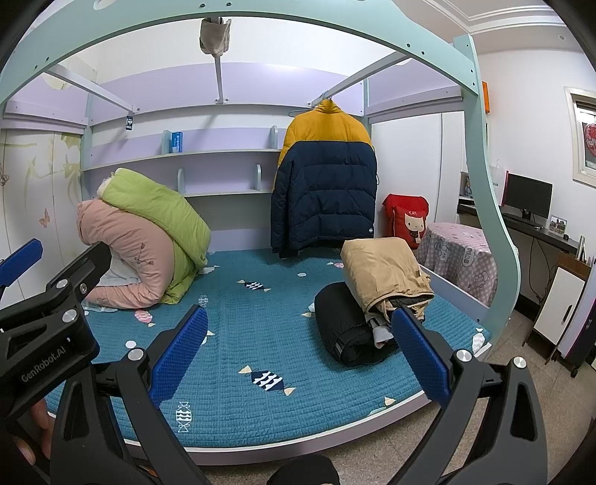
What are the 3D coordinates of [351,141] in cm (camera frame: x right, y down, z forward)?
(27.7, -53.8, 109.7)

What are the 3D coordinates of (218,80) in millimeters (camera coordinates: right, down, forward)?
(-367, -760, 823)

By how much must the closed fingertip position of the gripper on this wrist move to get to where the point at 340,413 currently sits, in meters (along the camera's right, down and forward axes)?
(0.091, 0.328, 0.275)

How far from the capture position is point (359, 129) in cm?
109.9

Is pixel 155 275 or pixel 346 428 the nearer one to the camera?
pixel 346 428

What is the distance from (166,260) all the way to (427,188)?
1949mm

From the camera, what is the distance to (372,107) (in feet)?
4.227

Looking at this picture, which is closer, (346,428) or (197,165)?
(346,428)

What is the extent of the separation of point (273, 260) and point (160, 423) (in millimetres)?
1295

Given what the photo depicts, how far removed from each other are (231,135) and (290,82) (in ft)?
1.704

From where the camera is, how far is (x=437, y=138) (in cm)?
163.8

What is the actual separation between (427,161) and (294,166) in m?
1.322

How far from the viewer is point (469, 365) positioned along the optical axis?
0.199 feet

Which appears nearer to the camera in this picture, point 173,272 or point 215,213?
point 173,272

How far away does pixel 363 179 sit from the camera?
113.7 cm

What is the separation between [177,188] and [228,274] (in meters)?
0.579

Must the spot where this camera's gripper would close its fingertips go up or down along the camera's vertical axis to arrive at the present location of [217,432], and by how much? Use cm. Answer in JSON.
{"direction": "down", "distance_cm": 34.8}

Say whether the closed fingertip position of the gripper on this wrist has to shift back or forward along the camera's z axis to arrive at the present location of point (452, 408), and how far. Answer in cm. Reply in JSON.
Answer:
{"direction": "back", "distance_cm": 8.3}

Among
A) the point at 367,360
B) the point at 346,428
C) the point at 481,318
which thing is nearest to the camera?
the point at 346,428

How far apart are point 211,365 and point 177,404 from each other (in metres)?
0.161

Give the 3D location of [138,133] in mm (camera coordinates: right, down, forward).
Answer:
(-1008, -707, 1079)

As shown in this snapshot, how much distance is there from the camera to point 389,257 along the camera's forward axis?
59.8 cm

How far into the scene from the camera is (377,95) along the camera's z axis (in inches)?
48.24

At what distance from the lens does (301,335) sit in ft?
2.271

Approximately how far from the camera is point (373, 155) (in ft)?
3.646

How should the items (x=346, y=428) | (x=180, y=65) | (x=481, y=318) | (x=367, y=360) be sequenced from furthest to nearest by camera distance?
(x=180, y=65) → (x=481, y=318) → (x=367, y=360) → (x=346, y=428)

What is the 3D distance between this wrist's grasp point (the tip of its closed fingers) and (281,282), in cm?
95.2
